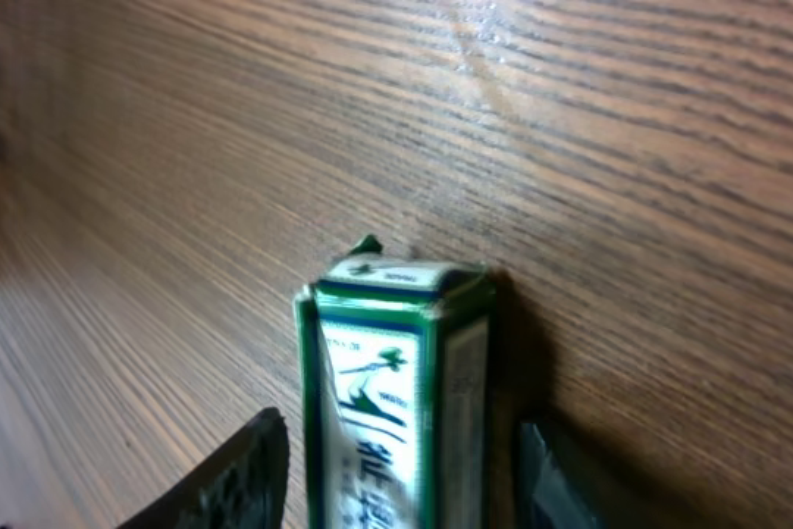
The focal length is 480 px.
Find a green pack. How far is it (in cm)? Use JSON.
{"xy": [394, 313], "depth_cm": 8.0}
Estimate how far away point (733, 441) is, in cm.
7.7
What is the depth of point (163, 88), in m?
0.16
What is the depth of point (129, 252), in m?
0.18
